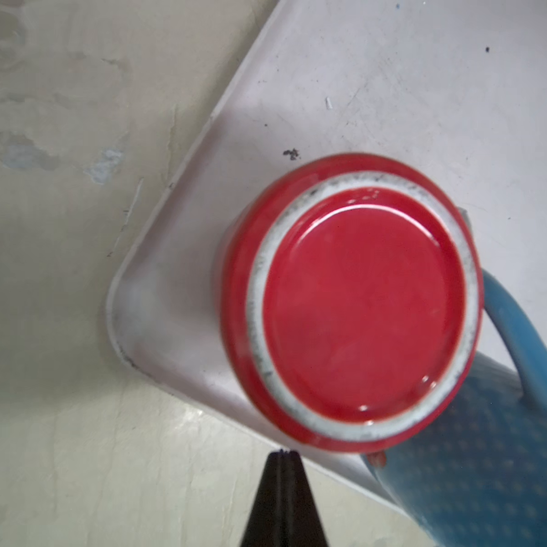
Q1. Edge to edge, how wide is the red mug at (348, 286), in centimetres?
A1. Around 7.6 centimetres, I'd say.

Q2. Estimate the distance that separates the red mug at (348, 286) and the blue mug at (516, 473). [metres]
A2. Best guess: 0.074 metres.

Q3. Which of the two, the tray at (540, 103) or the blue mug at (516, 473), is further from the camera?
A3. My answer is the tray.

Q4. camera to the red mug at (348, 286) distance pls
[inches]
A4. Roughly 3.4 inches.

